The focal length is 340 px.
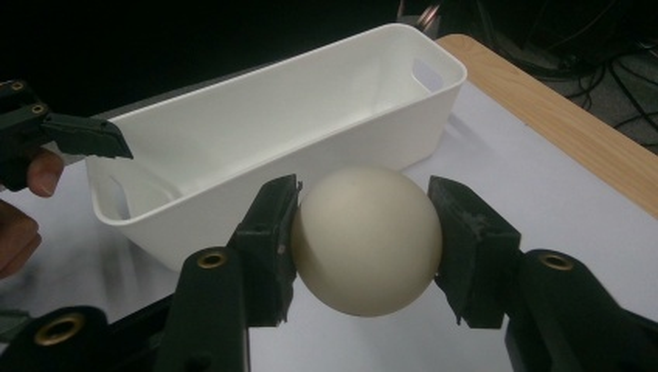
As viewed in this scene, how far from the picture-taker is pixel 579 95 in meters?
1.305

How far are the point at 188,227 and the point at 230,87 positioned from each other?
0.381 ft

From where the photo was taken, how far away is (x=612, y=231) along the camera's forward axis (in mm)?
280

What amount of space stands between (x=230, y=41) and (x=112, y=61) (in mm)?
359

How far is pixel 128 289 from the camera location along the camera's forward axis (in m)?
0.269

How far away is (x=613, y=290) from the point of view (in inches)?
9.90

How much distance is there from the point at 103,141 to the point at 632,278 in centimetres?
37.5

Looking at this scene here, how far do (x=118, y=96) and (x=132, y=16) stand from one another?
11.16 inches

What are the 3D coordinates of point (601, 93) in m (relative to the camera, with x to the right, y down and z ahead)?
(1.068, -0.360, 1.310)

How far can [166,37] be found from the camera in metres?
1.030

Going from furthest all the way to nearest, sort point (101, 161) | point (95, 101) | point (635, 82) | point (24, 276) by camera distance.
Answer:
point (635, 82) → point (95, 101) → point (24, 276) → point (101, 161)

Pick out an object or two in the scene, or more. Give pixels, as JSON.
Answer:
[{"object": "cream ball", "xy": [365, 239]}]

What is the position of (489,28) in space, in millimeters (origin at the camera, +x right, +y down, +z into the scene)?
(606, -591, 1260)

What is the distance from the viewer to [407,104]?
24.3 centimetres

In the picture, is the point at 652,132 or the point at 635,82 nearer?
the point at 652,132

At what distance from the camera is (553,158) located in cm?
32.8

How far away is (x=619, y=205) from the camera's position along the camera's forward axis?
29.4 cm

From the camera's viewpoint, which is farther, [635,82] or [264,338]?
[635,82]
